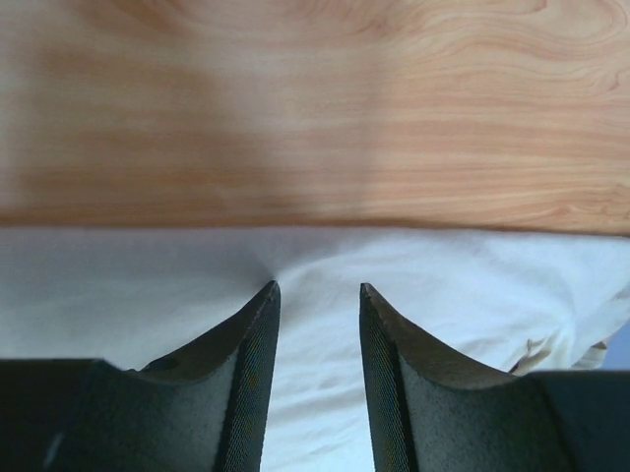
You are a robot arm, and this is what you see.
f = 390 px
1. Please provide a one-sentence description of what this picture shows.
The picture shows two dark gripper fingers positioned above a piece of white fabric that lies on a surface with a wood-grain pattern.
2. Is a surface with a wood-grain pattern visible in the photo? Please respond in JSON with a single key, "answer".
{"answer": "yes"}
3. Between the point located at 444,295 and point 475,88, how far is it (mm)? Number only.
128
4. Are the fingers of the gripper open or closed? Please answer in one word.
Open
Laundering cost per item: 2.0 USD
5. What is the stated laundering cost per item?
2.0 USD
